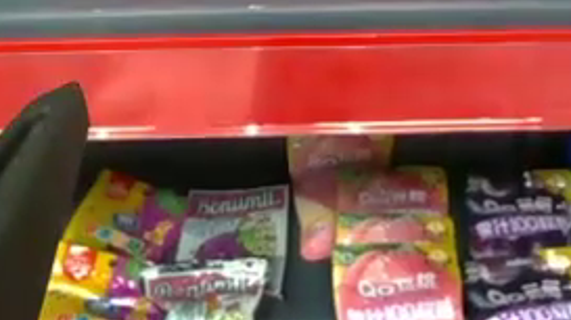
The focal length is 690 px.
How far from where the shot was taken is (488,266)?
643 mm

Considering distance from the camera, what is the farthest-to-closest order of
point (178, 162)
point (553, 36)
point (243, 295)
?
point (178, 162)
point (243, 295)
point (553, 36)

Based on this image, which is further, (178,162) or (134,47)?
(178,162)

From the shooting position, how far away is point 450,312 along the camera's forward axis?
59.5 centimetres

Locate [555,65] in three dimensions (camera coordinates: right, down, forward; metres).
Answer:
(0.101, -0.035, 0.255)

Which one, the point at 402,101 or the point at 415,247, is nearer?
the point at 402,101

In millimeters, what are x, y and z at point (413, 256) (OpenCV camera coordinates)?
(114, 86, 619)

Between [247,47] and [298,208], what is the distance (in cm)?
45.7

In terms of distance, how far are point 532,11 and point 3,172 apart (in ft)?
0.686

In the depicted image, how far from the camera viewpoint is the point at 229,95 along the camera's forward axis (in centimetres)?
26.0

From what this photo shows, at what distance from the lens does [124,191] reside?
2.321ft

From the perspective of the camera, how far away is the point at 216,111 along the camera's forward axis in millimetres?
263

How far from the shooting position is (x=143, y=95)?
0.260m

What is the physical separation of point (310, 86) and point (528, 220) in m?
0.476

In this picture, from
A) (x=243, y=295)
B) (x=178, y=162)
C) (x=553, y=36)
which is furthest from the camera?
(x=178, y=162)

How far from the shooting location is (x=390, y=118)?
265 mm

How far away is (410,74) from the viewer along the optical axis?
25.8 centimetres

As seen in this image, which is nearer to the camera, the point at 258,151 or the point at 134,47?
the point at 134,47

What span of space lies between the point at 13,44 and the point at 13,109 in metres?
0.025

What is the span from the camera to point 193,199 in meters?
0.711

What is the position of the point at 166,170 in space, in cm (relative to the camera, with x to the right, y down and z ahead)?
(-12.5, 1.1, 73.2)

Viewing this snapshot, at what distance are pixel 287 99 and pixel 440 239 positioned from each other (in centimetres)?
41.7

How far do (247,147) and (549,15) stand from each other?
1.675 ft
